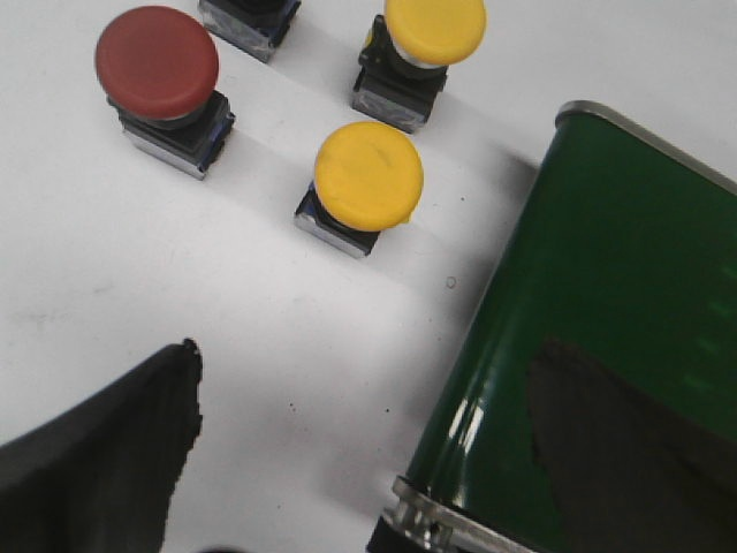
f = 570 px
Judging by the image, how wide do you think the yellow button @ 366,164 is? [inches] Approximately 1.5 in.
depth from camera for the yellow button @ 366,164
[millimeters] It's 195 mm away.
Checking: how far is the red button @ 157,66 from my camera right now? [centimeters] Around 18.5 cm.
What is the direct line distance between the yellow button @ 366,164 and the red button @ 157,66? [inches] About 2.9 in apart.
